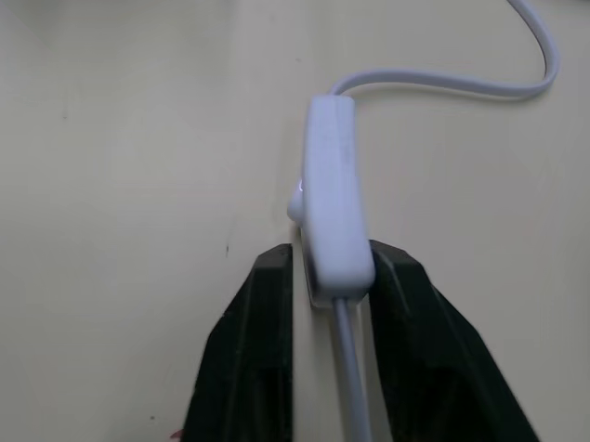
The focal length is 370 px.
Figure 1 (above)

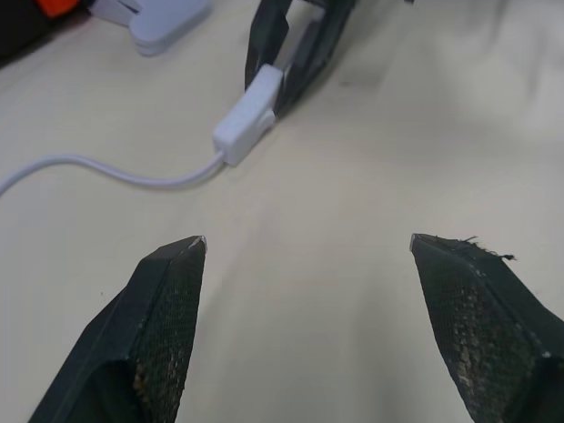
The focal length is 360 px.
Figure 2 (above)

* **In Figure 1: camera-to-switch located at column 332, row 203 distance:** 85 mm
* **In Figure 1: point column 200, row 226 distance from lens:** 111 mm
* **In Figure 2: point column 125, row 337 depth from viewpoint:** 60 mm
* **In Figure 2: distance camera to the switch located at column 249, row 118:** 193 mm
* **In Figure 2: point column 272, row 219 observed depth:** 180 mm
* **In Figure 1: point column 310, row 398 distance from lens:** 95 mm
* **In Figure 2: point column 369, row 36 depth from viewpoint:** 247 mm
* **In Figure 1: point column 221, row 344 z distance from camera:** 66 mm
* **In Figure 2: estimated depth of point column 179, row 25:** 274 mm
